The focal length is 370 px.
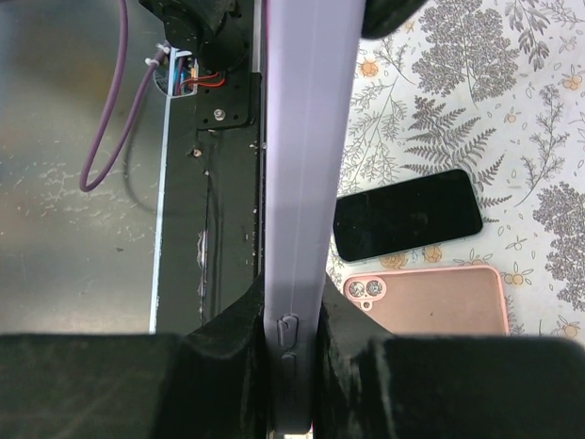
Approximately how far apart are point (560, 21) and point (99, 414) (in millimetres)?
510

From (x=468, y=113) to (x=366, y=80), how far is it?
0.117 metres

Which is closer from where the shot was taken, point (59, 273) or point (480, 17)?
point (480, 17)

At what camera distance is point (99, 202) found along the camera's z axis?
481 mm

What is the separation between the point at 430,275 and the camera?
0.361 meters

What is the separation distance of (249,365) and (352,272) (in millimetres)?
333

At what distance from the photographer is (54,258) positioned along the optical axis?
48.2cm

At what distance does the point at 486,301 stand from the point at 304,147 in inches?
13.76

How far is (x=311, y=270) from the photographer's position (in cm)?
7.5

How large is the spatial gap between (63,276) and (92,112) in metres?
0.227

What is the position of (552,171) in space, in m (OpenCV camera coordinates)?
(0.255, -0.047, 0.356)

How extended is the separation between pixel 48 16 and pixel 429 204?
63.2cm

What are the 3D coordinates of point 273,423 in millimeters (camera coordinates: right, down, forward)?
(-5, 56, 101)

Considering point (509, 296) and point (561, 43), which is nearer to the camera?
point (509, 296)

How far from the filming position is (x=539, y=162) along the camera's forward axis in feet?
1.181

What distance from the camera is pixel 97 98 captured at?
518 mm

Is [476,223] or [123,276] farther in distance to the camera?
[123,276]

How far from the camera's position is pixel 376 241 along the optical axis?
377 mm

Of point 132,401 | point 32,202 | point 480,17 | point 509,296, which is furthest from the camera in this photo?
point 32,202

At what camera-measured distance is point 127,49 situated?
0.522 m

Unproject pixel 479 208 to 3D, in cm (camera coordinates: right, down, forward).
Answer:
(18.8, -1.1, 36.6)

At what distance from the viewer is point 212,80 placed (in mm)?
462

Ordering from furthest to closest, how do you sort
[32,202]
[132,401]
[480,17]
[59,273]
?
[32,202]
[59,273]
[480,17]
[132,401]
